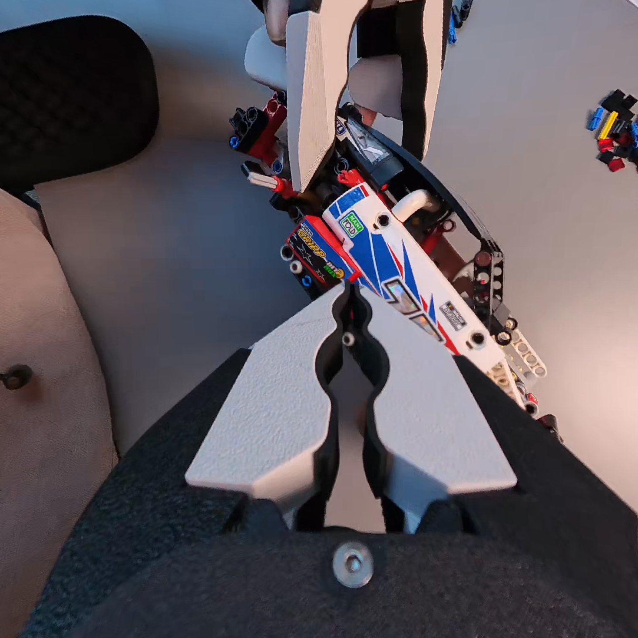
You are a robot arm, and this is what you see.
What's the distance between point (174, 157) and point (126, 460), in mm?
290 mm
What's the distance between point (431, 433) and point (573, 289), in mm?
235 mm
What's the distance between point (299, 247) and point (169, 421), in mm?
103 mm
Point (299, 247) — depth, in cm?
16.3 cm
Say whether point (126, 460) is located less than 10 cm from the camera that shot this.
yes
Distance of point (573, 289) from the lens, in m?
0.235 m
